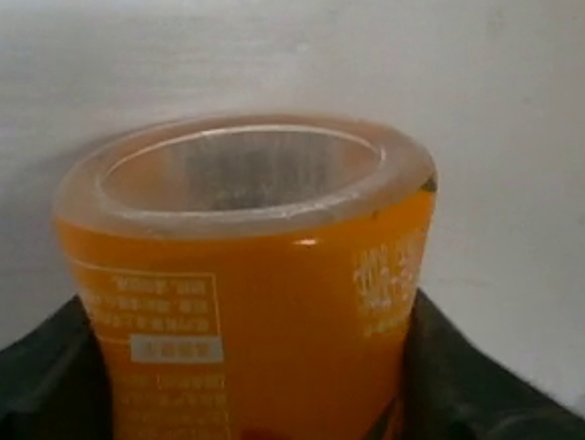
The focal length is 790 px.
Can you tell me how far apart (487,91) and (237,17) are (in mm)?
58

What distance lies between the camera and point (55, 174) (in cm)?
15.5

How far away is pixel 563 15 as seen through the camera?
174 millimetres

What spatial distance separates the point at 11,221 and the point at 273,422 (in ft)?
0.250

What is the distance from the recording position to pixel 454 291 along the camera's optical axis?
0.187 meters

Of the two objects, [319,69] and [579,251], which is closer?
[319,69]

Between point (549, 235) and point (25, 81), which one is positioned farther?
point (549, 235)

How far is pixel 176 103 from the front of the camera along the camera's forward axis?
157 millimetres

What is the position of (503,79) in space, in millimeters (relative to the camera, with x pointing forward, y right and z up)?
(174, 47, 31)

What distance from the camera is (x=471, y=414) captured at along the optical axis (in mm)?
84

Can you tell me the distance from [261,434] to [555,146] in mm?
110

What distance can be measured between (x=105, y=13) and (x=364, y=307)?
0.262 ft

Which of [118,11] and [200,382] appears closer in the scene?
[200,382]

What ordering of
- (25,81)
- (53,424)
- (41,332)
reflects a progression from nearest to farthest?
(53,424), (41,332), (25,81)

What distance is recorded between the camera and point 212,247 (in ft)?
0.320

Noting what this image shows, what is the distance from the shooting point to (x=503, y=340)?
195 millimetres

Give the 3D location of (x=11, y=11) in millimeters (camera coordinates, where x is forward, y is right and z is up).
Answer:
(144, -51, 38)

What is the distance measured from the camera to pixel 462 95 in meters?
0.173

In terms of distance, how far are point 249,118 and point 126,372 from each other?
0.069 meters

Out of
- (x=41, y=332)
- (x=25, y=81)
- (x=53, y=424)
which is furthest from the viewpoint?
(x=25, y=81)

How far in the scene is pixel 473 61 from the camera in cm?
17.1

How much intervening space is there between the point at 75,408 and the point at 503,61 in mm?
119

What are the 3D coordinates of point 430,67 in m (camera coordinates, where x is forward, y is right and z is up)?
(0.169, 0.030, 0.033)
